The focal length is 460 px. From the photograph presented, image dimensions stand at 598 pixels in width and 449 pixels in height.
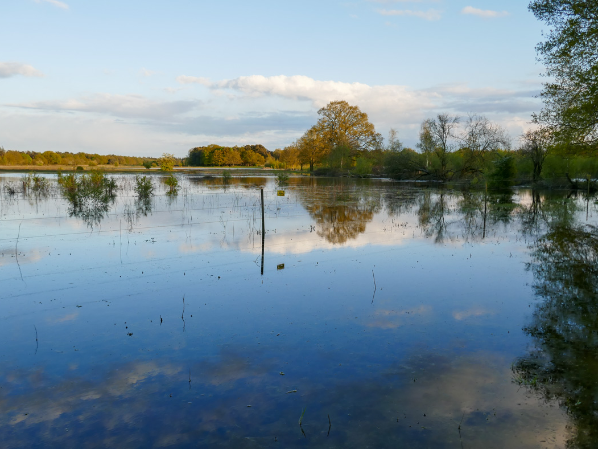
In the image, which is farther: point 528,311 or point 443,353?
point 528,311

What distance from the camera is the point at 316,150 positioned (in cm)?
7347

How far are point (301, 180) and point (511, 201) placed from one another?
2986cm

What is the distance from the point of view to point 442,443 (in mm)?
3732

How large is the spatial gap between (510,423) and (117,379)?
12.7ft

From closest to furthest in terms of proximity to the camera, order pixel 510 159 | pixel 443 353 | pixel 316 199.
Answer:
pixel 443 353, pixel 316 199, pixel 510 159

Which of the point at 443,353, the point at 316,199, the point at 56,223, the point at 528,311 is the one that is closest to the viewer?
the point at 443,353

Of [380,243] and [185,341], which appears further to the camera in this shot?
[380,243]

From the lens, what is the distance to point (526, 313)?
22.9ft

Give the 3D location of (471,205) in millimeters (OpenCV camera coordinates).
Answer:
(9183, -1019, 24355)

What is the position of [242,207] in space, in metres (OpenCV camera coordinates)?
(-2.75, -0.84, 21.91)

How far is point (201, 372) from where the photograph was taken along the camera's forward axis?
4.99 m

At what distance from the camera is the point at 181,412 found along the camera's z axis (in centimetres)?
418

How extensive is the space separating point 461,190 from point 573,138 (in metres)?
13.2

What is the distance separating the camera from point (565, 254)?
1133cm

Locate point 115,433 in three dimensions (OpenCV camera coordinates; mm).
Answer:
(-1560, 1774, 3858)

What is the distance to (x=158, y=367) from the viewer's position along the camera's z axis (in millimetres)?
5126

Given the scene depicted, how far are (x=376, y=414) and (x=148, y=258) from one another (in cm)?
774

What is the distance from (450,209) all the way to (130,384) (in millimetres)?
19963

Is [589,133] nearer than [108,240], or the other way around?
[108,240]

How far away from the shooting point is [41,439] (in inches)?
149

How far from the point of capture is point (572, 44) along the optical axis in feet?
70.8

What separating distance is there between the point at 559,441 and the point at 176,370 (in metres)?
3.72
